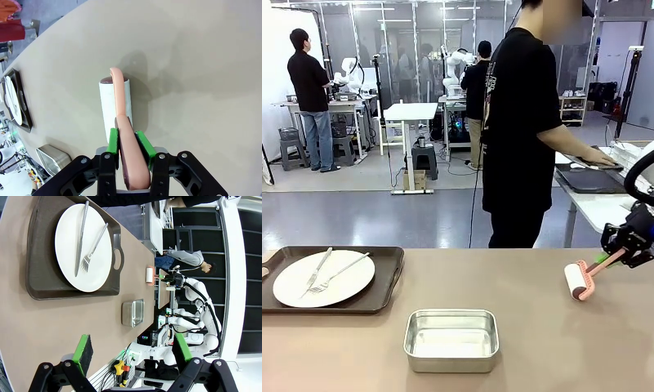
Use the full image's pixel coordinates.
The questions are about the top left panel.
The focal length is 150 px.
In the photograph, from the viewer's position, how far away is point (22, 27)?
63.61 inches

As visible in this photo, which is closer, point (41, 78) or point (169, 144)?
point (169, 144)

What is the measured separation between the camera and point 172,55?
0.186 meters

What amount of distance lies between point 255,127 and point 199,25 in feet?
0.519

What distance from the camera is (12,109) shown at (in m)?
0.642

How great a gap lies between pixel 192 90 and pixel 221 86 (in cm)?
4.1

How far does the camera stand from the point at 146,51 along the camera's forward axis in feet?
0.662

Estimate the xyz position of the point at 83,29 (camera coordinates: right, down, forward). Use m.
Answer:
(-0.091, -0.132, 0.246)

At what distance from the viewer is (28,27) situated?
5.971 feet

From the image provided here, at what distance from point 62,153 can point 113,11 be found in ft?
1.407

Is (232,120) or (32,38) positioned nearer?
(232,120)

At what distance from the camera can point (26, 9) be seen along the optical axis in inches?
76.58

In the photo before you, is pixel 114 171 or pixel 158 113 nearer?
pixel 114 171

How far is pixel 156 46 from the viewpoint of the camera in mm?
193

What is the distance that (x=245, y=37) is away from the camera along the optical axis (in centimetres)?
13.0

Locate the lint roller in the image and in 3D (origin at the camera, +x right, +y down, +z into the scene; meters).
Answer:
(107, 106), at (-0.033, 0.008, 0.196)

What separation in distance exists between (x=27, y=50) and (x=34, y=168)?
1.822 meters

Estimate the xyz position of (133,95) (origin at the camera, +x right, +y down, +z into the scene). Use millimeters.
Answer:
(2, -7, 235)
